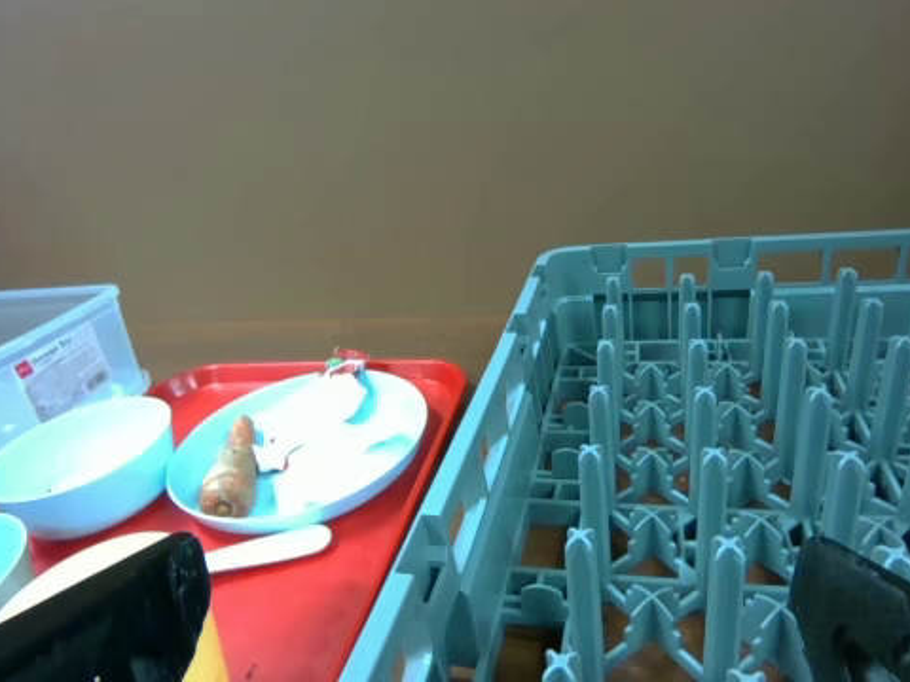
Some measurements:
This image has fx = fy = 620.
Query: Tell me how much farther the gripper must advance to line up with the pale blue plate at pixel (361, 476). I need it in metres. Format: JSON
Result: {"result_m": 0.27}
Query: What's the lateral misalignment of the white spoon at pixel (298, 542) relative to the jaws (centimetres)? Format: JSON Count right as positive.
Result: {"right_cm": -12}
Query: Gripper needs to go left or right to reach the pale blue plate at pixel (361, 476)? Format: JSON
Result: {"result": "left"}
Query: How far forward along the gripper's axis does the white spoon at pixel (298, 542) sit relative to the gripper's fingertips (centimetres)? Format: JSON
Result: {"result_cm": 21}
